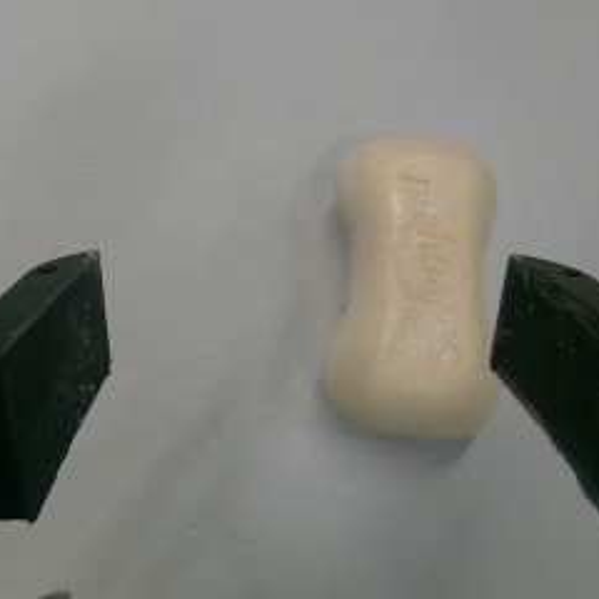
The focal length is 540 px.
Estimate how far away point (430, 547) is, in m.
0.164
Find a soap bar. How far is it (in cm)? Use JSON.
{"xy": [413, 383], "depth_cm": 14.7}
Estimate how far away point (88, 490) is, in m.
0.165
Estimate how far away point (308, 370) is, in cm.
17.8
